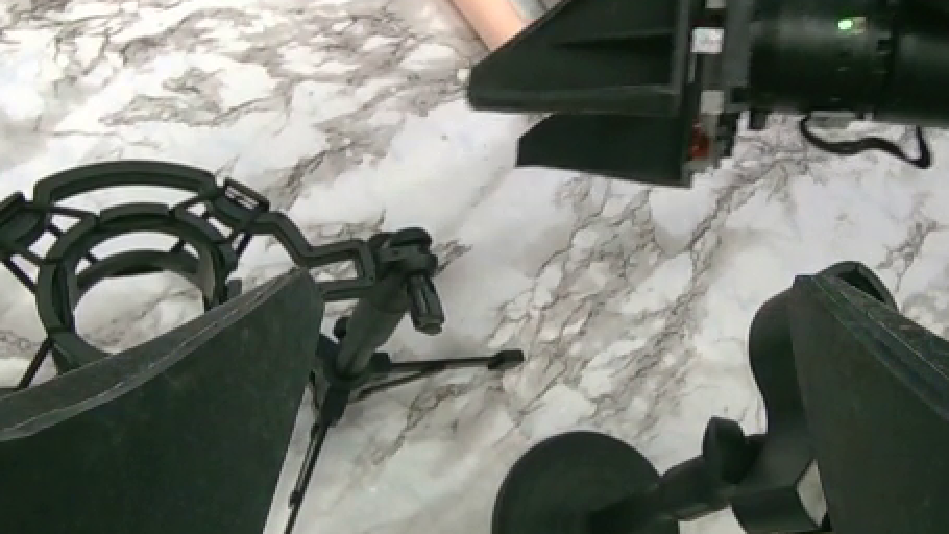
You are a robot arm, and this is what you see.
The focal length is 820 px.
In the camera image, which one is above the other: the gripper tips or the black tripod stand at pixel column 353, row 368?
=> the gripper tips
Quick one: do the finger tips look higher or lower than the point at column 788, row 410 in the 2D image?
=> higher
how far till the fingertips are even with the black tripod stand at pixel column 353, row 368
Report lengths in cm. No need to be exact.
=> 9
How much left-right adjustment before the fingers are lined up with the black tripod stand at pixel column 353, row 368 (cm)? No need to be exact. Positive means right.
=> -10
